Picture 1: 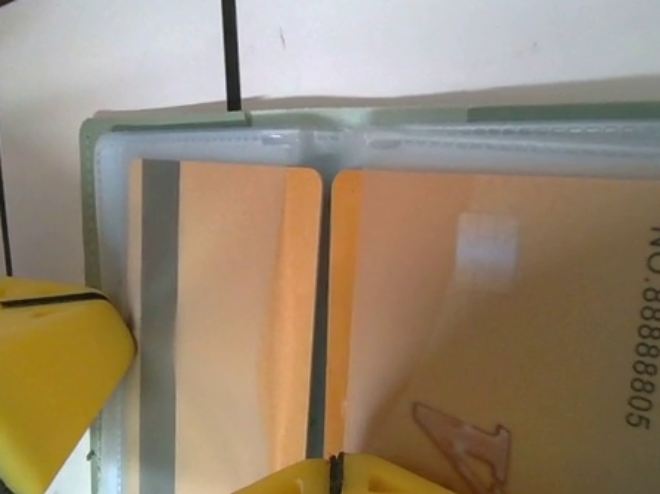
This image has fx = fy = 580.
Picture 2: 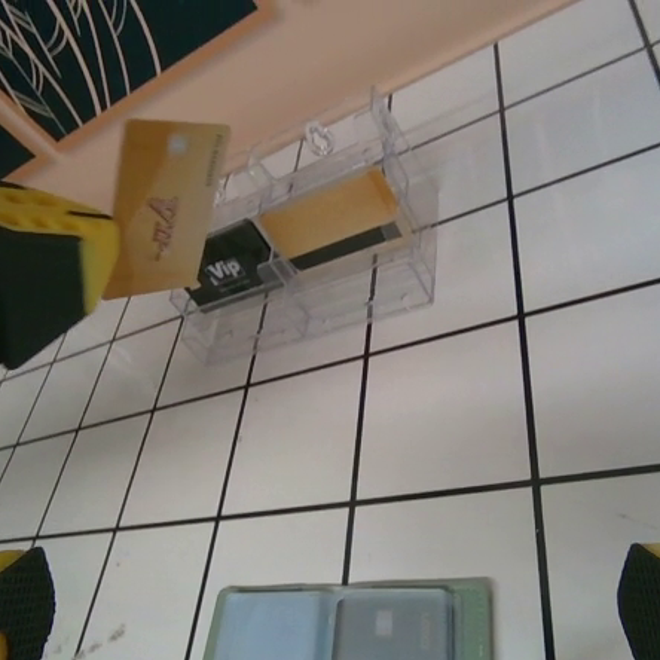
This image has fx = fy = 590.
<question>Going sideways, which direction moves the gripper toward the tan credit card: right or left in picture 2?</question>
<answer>left</answer>
